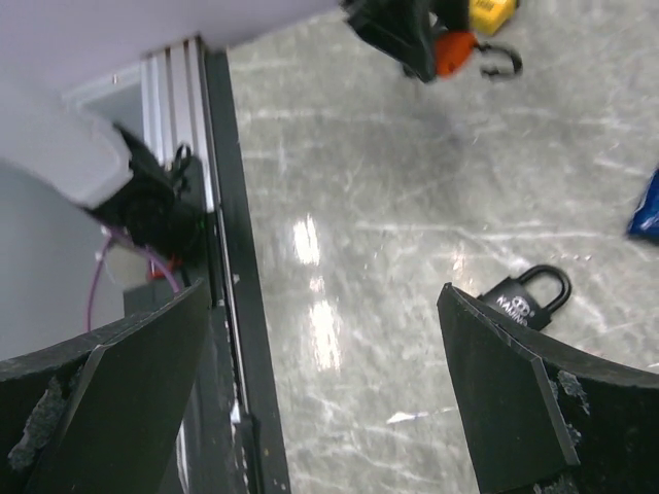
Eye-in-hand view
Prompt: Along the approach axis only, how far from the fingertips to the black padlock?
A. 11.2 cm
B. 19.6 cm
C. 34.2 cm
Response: A.

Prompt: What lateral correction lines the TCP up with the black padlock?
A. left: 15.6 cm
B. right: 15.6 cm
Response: B.

